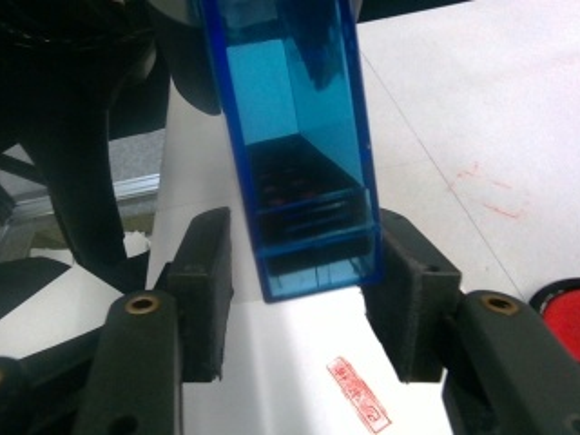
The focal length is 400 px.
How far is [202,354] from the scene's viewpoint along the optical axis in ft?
0.248

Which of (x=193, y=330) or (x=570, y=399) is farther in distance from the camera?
(x=193, y=330)

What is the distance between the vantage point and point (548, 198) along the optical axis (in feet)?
0.808

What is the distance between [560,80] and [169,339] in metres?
0.378

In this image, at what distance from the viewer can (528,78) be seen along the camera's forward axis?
1.099ft

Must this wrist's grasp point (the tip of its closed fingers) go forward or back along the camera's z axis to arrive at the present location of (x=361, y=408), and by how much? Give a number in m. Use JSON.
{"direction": "forward", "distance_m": 0.063}

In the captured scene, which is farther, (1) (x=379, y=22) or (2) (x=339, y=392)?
(1) (x=379, y=22)

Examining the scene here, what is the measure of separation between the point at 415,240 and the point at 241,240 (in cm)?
17.6

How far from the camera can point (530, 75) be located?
1.110ft

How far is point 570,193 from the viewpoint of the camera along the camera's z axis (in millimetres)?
248

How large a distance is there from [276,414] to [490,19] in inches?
16.80

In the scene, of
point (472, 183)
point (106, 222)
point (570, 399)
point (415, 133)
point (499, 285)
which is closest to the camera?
point (570, 399)

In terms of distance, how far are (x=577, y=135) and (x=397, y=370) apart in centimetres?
28.0

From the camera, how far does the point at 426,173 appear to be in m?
0.272

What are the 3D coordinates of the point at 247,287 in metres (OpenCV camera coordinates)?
(-0.025, 0.040, 0.224)

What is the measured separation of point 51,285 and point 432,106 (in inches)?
12.47

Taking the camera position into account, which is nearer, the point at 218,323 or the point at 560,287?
the point at 218,323

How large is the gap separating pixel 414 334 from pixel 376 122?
26.4 cm

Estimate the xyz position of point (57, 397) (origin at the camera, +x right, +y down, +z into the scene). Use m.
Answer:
(-0.038, 0.029, 0.061)

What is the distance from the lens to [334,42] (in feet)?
0.216

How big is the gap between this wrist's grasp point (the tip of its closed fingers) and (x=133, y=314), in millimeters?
55

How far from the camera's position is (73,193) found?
39.5 centimetres

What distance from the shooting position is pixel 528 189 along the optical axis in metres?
0.253

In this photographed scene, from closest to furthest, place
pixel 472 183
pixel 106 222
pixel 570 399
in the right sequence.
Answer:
1. pixel 570 399
2. pixel 472 183
3. pixel 106 222

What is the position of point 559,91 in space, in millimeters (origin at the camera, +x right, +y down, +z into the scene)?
(207, -97, 319)

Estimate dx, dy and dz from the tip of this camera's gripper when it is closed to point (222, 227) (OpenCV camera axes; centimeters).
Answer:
(-1.7, -0.4, -1.9)

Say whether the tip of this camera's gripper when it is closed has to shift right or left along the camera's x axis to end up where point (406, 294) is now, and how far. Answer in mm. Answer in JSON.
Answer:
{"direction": "right", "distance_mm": 21}
